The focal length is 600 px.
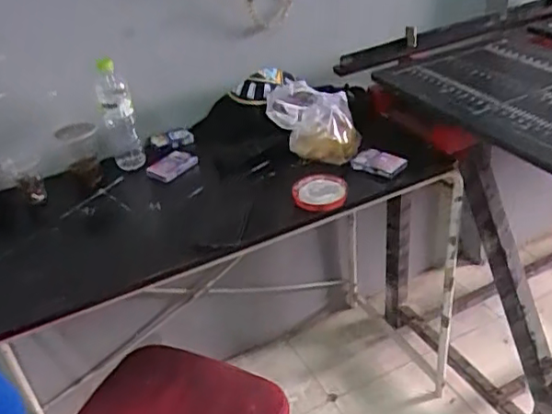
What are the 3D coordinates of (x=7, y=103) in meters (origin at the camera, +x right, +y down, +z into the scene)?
(-0.575, -0.222, 1.276)

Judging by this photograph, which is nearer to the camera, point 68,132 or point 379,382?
point 68,132

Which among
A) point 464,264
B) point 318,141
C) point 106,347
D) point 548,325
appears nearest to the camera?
point 318,141

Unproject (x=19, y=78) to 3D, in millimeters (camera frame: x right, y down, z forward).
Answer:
(-550, -276, 1279)

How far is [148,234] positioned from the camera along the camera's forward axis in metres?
1.211

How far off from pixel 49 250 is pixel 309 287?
39.90 inches

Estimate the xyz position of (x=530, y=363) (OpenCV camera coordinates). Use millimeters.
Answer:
(579, 357, 1377)

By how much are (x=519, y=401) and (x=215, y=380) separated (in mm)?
834

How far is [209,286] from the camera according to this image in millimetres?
1795

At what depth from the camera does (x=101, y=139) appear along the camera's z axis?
132.2 centimetres

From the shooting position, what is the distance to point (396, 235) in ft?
5.795

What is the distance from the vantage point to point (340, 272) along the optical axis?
208.8cm

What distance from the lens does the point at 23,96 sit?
1.280 meters

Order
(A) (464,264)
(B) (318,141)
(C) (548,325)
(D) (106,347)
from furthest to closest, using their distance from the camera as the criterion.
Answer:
(A) (464,264) → (C) (548,325) → (D) (106,347) → (B) (318,141)

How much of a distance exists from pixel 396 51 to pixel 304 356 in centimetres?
100.3

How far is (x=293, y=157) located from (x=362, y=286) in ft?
2.965

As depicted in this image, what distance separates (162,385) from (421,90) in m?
0.818

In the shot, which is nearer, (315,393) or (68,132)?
(68,132)

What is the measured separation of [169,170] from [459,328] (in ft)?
4.016

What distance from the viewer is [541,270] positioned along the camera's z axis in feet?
6.831

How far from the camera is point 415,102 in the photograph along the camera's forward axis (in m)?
1.300

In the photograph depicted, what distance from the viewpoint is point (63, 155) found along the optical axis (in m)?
1.282

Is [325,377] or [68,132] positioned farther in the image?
[325,377]
